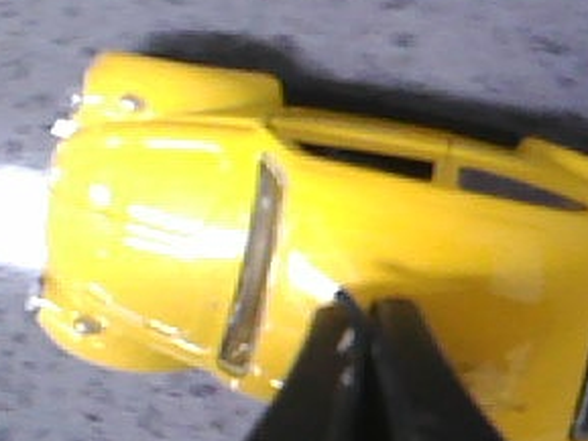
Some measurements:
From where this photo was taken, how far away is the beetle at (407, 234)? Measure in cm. 12.8 cm
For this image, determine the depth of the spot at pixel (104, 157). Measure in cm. 14.1 cm
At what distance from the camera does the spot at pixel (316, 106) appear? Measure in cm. 16.4 cm
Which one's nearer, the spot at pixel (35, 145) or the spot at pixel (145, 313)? the spot at pixel (145, 313)
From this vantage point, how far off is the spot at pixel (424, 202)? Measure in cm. 12.9 cm
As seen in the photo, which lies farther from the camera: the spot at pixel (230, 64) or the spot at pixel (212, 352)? the spot at pixel (230, 64)
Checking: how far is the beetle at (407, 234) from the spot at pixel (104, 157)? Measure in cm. 4.4 cm
